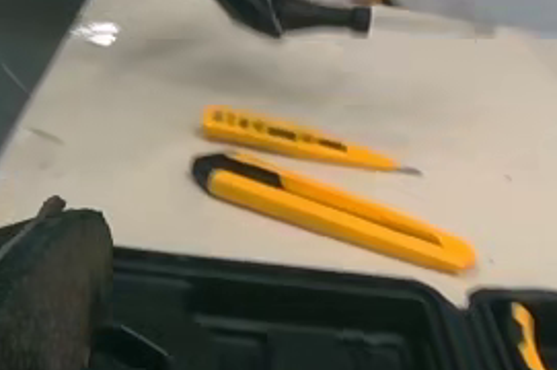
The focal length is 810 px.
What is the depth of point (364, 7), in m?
0.480
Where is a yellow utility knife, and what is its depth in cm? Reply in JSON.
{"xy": [241, 179], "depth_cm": 39.0}
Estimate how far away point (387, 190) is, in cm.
43.3
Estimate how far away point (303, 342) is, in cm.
28.6
